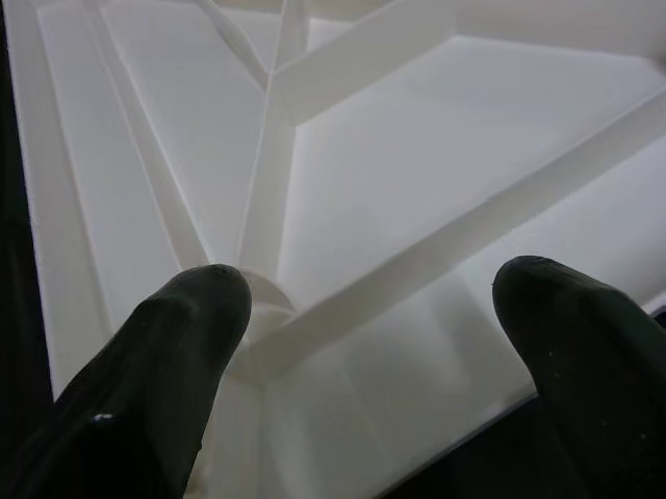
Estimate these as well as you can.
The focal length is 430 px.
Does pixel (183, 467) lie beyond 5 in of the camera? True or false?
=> false
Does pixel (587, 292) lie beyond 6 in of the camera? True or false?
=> false
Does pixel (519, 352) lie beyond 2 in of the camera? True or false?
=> true
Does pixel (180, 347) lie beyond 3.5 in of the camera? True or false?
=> false
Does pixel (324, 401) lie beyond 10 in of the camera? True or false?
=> false
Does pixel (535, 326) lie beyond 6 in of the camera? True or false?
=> false
